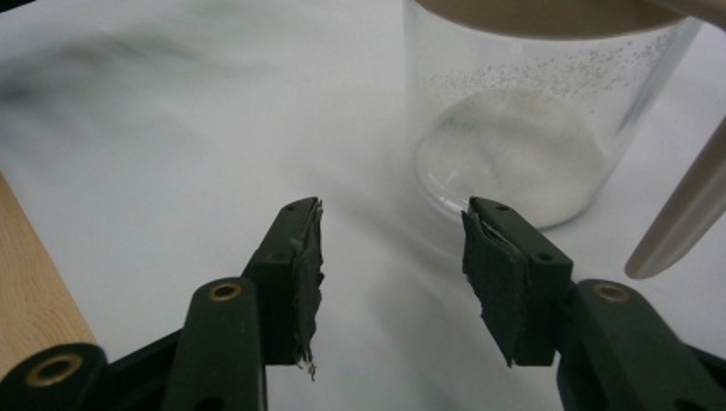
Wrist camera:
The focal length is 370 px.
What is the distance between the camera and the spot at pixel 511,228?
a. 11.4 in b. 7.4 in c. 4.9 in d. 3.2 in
d. 3.2 in

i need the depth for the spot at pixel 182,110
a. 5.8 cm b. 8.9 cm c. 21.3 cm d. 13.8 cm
c. 21.3 cm

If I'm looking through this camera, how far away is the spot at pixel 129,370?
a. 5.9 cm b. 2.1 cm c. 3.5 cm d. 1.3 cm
a. 5.9 cm

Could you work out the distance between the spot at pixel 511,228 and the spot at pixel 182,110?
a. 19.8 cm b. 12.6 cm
a. 19.8 cm

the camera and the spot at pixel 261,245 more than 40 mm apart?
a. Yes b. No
a. Yes

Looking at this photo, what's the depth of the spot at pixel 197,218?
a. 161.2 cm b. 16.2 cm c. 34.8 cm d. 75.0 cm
b. 16.2 cm

